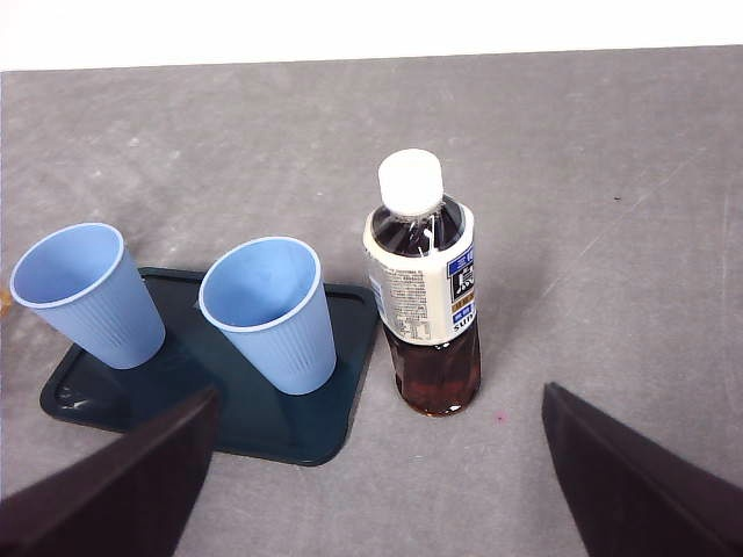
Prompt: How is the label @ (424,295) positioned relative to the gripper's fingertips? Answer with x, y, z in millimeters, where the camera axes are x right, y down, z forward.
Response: [22, -20, 155]

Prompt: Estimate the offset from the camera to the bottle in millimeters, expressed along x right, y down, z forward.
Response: [19, -20, 261]

